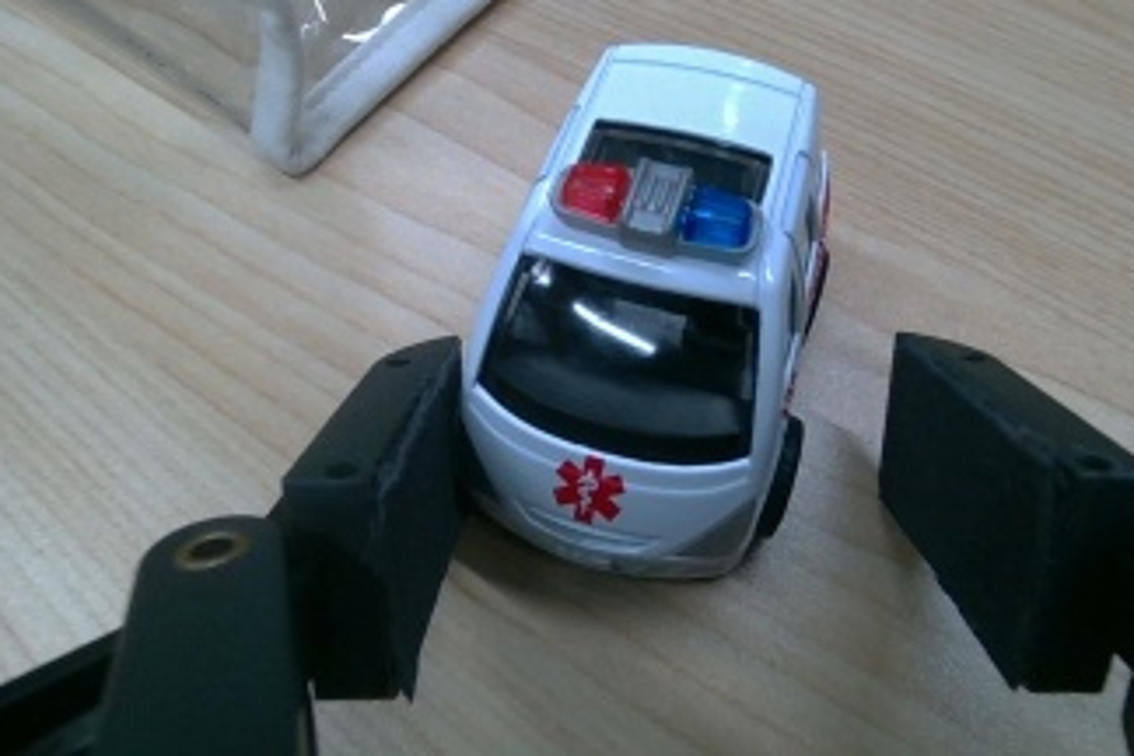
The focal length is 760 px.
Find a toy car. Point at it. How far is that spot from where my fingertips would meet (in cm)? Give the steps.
Where the fingertips would meet: at (671, 380), depth ≈ 11.2 cm
Toy car: at (631, 358), depth ≈ 7.8 cm
Forward = object depth − fingertip depth = 7.8 − 11.2 = -3.4 cm
Right of the fingertips ≈ -0.7 cm
Down from the fingertips ≈ -0.4 cm
Straight-line distance = √(forward² + right² + down²) = √((-3.4)² + (-0.7)² + (-0.4)²) = 3.5 cm
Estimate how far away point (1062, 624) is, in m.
0.065
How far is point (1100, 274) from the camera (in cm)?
12.5
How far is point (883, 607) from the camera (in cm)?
9.9
